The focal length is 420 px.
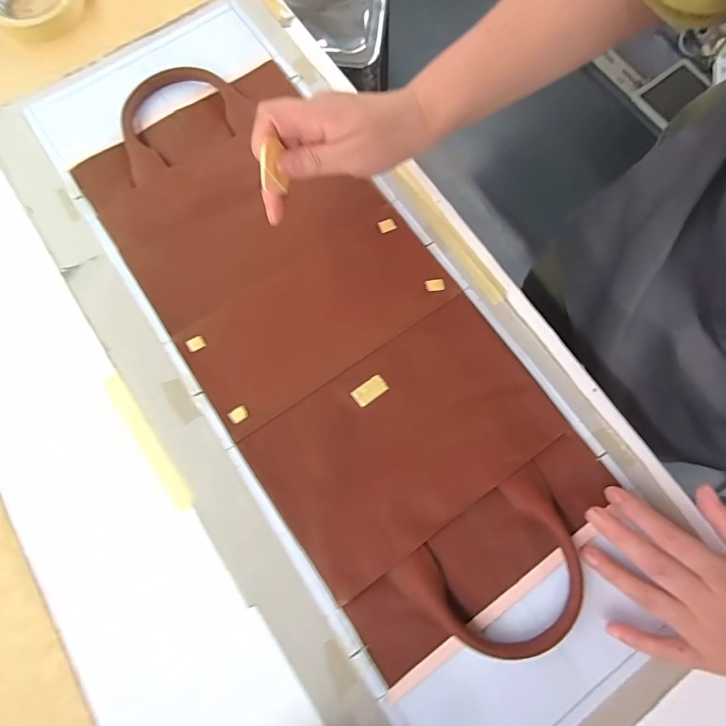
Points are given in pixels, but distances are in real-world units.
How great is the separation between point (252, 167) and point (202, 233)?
8.5cm

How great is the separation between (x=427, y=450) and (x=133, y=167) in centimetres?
38.0

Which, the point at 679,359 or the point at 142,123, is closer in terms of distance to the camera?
the point at 142,123

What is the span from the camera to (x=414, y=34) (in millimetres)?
1642

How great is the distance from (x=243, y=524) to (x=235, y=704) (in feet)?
0.380

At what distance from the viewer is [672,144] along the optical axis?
42.3cm

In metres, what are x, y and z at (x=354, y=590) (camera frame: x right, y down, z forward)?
(-0.007, 0.170, 0.316)

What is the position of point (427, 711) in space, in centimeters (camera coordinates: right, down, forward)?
(4.7, 25.6, 31.1)

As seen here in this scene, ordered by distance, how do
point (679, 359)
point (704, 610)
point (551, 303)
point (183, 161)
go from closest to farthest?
point (704, 610) → point (183, 161) → point (679, 359) → point (551, 303)

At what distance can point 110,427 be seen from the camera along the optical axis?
0.350 m

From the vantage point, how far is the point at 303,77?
0.442 meters

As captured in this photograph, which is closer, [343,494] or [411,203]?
[343,494]

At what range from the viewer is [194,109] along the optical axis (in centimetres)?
43.4

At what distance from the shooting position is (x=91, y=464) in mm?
343

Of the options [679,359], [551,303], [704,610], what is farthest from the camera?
[551,303]

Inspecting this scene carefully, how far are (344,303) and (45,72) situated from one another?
0.416m

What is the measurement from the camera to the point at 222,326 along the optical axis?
0.370 m

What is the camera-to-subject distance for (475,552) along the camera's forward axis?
1.064 ft

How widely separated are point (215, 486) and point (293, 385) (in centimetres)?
10.4

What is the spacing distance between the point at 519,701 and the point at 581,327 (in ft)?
1.423

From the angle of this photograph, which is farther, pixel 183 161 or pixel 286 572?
pixel 183 161

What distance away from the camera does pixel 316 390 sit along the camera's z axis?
1.168ft

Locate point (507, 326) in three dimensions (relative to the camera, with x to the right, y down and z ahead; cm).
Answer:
(12.8, -3.2, 37.6)
